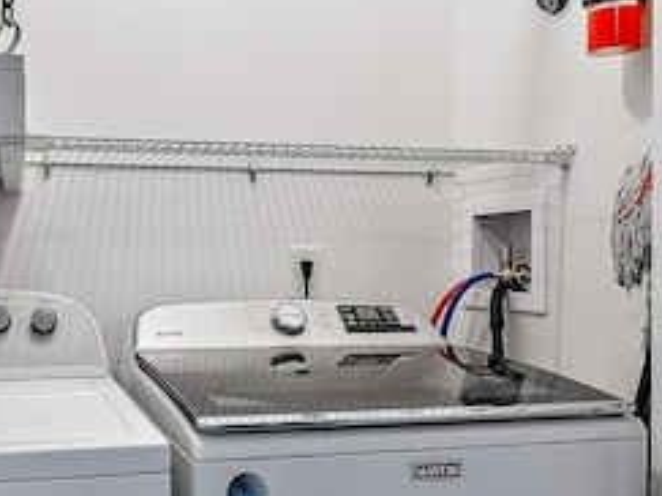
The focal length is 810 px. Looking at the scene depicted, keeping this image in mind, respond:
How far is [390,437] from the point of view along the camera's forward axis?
3.85 ft

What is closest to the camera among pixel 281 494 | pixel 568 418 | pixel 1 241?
pixel 281 494

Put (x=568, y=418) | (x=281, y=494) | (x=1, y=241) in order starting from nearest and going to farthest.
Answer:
(x=281, y=494), (x=568, y=418), (x=1, y=241)

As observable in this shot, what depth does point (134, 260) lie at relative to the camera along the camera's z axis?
184 cm

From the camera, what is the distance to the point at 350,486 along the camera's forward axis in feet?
3.74

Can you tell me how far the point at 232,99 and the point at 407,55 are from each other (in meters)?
0.48

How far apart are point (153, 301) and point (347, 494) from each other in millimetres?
871

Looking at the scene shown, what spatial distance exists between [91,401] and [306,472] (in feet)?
1.23

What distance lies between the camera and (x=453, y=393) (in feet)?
4.49

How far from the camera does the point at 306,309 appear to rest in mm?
1831

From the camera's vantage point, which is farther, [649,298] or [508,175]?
[508,175]

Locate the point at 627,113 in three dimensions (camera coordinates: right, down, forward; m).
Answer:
(0.53, -0.25, 1.70)

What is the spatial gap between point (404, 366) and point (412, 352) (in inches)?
6.7

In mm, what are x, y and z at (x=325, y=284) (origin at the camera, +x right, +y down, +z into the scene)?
(-26, 91, 2036)

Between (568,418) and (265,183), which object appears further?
(265,183)

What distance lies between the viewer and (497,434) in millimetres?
1240

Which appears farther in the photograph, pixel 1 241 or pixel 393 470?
pixel 1 241

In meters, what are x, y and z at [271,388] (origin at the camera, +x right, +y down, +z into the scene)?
(-0.10, 0.23, 1.34)

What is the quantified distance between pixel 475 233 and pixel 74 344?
1.03 metres

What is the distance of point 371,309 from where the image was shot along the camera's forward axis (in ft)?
6.21

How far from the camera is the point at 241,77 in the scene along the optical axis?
6.50ft

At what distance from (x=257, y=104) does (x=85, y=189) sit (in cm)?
47

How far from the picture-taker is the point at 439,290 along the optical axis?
2.17 m
